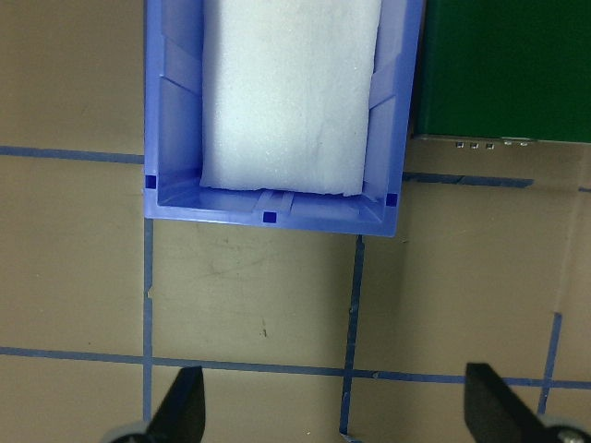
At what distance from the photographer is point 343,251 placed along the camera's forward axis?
0.485 metres

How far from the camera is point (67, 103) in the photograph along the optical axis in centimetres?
45.6

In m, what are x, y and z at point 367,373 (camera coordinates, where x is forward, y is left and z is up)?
(0.510, -0.083, -0.179)

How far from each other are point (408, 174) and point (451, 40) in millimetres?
143

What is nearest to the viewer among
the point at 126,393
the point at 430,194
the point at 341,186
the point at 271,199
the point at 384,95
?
the point at 384,95

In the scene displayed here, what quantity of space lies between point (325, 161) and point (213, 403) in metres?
0.319

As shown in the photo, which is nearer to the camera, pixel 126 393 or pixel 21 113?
pixel 21 113

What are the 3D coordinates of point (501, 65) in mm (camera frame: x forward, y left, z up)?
(382, -182, 141)

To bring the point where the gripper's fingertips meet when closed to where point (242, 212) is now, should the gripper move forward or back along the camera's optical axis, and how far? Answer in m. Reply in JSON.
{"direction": "forward", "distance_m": 0.178}

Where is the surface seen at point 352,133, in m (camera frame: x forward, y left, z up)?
(0.431, -0.055, 0.090)

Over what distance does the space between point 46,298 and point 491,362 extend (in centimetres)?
52.6

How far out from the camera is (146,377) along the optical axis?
51.1 cm

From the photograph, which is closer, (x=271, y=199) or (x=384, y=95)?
(x=384, y=95)

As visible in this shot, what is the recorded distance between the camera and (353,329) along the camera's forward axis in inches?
19.70

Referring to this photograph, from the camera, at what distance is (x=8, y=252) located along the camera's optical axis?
1.588 feet

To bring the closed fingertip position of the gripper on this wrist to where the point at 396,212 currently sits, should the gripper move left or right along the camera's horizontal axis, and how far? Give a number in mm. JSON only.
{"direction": "right", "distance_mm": 65}

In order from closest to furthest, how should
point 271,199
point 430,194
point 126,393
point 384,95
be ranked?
point 384,95, point 271,199, point 430,194, point 126,393

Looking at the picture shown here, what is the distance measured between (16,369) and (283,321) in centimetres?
32.5

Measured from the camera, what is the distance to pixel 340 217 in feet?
1.133

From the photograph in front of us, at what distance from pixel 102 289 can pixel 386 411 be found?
36.5 centimetres

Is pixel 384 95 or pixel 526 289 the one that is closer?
pixel 384 95

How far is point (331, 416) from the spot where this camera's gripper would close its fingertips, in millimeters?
402

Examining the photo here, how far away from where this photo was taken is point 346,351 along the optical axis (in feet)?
1.659

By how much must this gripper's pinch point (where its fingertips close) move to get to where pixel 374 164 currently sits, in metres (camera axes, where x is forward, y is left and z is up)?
(0.233, -0.058, 0.111)

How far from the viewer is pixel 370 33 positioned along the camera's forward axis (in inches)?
16.29

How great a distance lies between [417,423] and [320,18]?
1.545ft

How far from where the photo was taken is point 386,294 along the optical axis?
19.44 inches
